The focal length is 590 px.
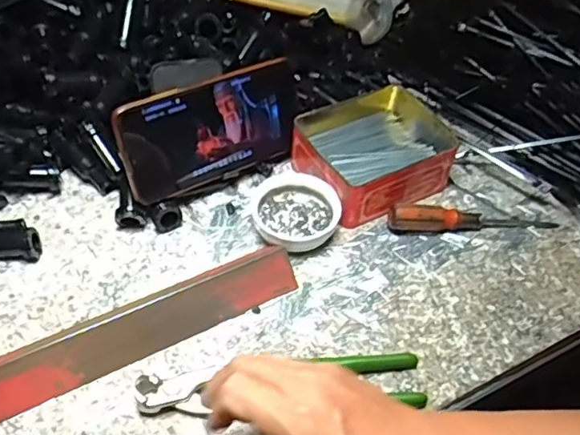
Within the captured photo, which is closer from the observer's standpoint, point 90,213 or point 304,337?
point 304,337

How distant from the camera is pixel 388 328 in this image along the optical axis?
1.488ft

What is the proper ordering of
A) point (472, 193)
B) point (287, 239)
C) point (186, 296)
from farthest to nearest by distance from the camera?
point (472, 193), point (287, 239), point (186, 296)

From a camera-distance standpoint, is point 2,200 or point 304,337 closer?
point 304,337

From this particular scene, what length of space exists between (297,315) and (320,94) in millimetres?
234

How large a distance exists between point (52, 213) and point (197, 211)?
4.81 inches

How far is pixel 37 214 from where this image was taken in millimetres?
518

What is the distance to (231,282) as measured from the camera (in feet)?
1.479

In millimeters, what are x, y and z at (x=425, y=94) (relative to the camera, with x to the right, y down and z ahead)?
(138, -117, 635)

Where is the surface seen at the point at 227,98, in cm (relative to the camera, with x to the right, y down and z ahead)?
(-5.1, -9.3, 52.2)

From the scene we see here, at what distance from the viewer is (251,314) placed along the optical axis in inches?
17.94

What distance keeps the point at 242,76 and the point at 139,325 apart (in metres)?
0.225

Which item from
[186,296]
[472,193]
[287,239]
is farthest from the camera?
[472,193]

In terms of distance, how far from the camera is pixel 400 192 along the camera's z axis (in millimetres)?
536

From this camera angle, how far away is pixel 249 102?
53.4 centimetres

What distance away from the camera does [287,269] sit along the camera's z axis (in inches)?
18.60

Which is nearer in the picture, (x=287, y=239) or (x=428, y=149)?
(x=287, y=239)

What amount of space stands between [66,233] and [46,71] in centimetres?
13.1

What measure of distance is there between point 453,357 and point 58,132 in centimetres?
38.3

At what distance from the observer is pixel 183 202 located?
0.534 m

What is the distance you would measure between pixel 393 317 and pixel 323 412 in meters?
0.193

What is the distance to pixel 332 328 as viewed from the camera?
1.481 ft

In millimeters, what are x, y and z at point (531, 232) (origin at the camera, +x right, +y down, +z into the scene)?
(216, 17, 536)
